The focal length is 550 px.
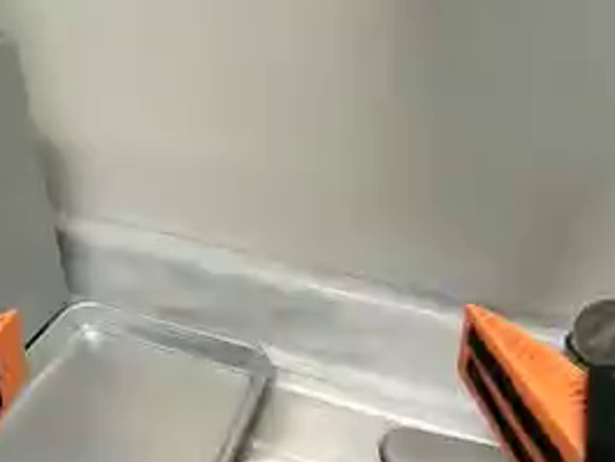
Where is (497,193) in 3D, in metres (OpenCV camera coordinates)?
(0.154, -0.031, 0.477)

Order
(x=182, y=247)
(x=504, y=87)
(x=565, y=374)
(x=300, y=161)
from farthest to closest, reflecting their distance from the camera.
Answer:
(x=182, y=247) → (x=300, y=161) → (x=504, y=87) → (x=565, y=374)

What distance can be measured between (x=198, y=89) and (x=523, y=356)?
15.88 inches

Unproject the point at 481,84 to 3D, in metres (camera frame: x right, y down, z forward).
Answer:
(0.131, -0.112, 0.434)

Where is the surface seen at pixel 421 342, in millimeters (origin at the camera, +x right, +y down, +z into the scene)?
(104, 103, 544)

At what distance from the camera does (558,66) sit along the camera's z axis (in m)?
0.416

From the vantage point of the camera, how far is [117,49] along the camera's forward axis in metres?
0.491

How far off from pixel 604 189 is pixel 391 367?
247mm

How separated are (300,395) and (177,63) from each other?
0.334m

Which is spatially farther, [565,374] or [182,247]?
[182,247]

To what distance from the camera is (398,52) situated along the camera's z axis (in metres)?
0.436

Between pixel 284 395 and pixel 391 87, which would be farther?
pixel 284 395

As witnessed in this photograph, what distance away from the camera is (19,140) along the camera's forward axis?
45.8 cm

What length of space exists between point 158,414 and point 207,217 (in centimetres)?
19.5

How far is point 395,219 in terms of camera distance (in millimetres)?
513

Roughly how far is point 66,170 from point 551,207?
472 mm

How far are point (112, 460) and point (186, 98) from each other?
1.071 feet

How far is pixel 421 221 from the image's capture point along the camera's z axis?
50.8cm

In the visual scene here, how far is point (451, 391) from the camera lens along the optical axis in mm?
555

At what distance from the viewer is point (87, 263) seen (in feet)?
1.970

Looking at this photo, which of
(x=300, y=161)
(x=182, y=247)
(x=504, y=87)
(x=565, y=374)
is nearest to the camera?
(x=565, y=374)

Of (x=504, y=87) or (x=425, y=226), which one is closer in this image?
(x=504, y=87)

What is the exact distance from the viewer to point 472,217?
49.4 centimetres
